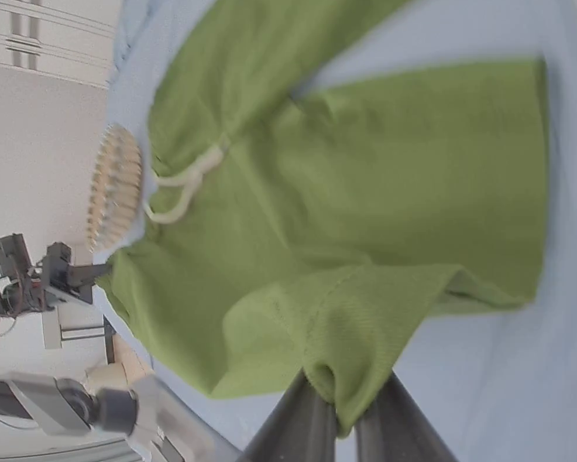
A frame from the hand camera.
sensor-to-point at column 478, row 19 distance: 128 millimetres.
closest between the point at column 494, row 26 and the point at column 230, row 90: The point at column 494, row 26.
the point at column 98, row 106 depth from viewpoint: 2551 millimetres.
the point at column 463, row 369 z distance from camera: 143 millimetres.
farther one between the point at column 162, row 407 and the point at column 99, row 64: The point at column 99, row 64.
